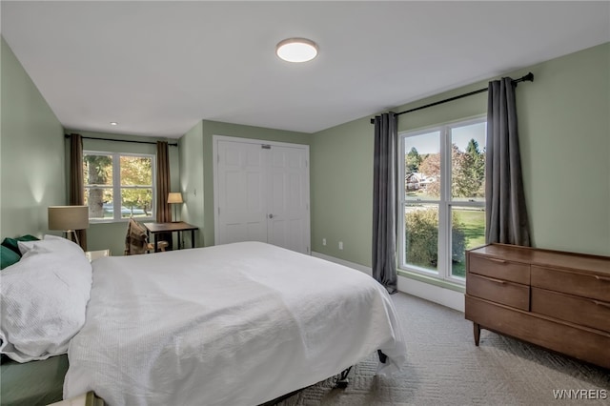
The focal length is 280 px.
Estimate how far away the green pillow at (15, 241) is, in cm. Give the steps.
Endpoints: (3, 240), (38, 239)
Real size ≈ 24.7 cm
Size in the image = √((38 − 3)² + (240 − 239)²) = 35 px
Depth = focal length × real size ÷ size in the image = 280 × 24.7 ÷ 35 = 197.6 cm
